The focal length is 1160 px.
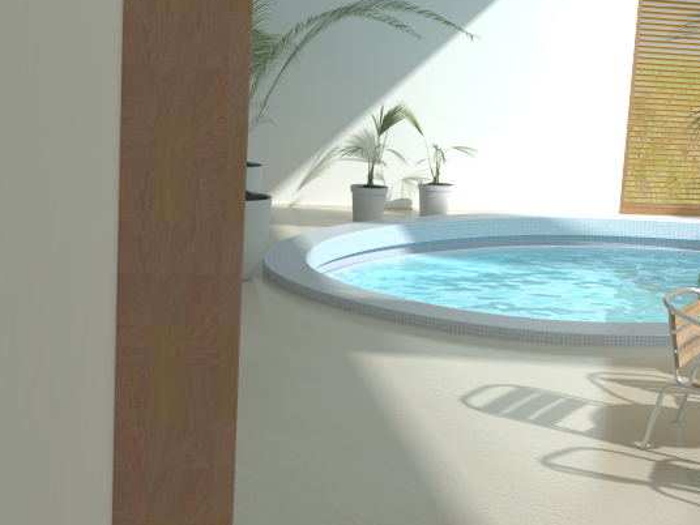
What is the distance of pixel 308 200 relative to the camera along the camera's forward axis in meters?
13.4

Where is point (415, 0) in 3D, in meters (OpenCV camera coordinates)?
(0.75, -2.99, 13.14)

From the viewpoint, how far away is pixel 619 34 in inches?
536

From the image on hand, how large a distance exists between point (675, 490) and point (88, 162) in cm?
420

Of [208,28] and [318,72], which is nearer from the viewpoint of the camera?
[208,28]

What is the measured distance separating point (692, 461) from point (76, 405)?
15.2 ft

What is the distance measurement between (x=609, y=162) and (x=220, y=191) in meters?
11.6

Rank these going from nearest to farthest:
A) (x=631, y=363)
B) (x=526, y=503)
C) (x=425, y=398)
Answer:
(x=526, y=503) < (x=425, y=398) < (x=631, y=363)

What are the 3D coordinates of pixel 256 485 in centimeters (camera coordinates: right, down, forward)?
(-39, 92, 485)

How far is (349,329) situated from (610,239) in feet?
21.5

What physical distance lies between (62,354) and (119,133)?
1.76m

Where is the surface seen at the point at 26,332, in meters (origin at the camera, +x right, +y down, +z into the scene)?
(-0.19, 0.04, 0.69)

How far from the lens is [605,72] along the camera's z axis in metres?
13.7

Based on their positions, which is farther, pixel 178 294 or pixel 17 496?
pixel 178 294

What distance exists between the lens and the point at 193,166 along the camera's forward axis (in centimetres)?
281

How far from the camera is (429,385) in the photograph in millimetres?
6402

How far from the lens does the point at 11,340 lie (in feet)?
2.00

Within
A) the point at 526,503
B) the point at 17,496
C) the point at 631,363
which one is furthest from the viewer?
the point at 631,363

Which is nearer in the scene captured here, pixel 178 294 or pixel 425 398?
pixel 178 294

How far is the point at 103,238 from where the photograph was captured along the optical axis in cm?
187

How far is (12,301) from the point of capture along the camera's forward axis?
61cm

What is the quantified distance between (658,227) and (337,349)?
7232mm

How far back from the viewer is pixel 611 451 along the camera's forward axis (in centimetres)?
547
